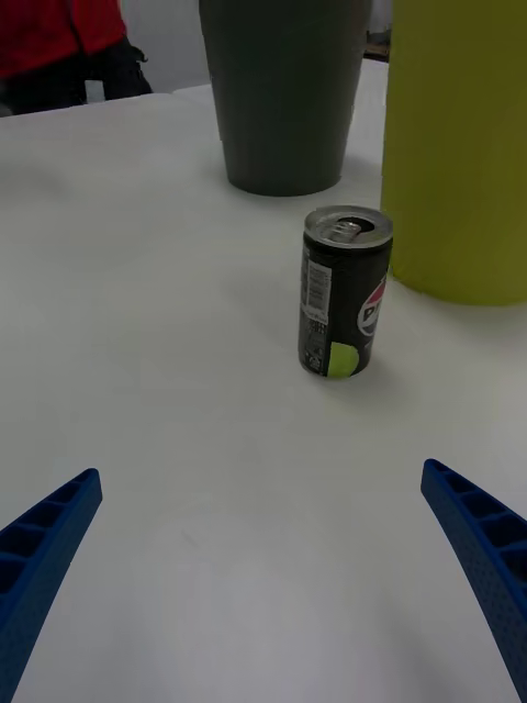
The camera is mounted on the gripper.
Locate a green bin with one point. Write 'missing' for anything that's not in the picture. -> (462, 144)
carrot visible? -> no
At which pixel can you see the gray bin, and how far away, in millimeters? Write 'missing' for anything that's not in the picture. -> (284, 99), 456 mm
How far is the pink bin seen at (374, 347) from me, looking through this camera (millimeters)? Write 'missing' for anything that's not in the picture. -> missing
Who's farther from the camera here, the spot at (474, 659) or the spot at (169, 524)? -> the spot at (169, 524)
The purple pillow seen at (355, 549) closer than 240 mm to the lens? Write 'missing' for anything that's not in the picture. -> missing
